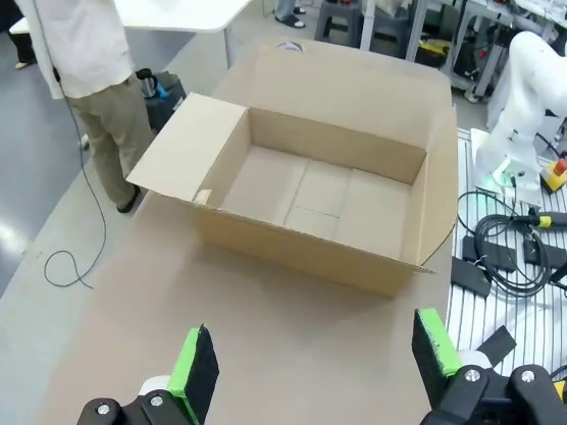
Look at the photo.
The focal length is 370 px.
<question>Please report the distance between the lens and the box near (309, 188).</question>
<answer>~71.5 centimeters</answer>
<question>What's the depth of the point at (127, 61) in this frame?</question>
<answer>~109.9 centimeters</answer>
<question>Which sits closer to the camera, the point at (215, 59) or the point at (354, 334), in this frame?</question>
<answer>The point at (354, 334)</answer>
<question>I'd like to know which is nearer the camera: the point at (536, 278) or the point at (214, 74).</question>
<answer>The point at (536, 278)</answer>
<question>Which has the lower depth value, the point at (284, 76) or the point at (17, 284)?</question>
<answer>The point at (284, 76)</answer>
